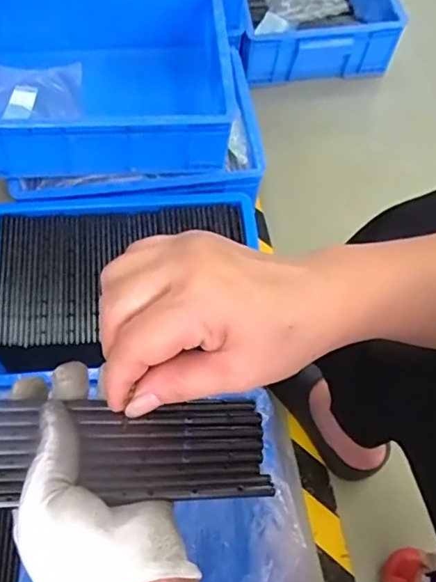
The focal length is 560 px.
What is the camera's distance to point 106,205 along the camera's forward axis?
2.941 feet

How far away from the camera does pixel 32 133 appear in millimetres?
853

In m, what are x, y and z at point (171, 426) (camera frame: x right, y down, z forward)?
(-0.028, 0.080, 0.319)

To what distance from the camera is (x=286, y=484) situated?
2.162ft

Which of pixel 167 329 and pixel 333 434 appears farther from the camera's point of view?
pixel 333 434

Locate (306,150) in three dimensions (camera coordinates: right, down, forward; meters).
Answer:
(0.171, -0.266, 1.179)

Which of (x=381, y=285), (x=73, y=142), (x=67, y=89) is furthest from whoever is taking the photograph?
(x=67, y=89)

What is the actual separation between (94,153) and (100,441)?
2.244ft

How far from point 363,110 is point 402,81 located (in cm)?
25.0

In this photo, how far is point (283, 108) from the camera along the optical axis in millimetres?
1146

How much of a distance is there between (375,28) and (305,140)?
0.746 ft

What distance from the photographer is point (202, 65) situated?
107.1 cm

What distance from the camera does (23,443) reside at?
0.951ft

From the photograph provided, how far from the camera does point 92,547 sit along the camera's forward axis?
0.747 feet

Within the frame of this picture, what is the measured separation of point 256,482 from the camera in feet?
1.007

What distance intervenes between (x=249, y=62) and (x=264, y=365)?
1.068 meters

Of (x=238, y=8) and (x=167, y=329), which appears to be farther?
(x=238, y=8)

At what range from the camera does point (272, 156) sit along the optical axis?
1196 mm

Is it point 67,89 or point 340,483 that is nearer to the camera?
point 340,483

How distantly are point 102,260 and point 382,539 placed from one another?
579 millimetres

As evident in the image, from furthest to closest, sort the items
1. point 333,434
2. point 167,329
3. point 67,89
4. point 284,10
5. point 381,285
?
point 284,10 → point 67,89 → point 333,434 → point 381,285 → point 167,329

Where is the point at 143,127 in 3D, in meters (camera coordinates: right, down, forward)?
(-0.111, -0.231, 0.865)

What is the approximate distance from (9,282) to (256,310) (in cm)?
65.3
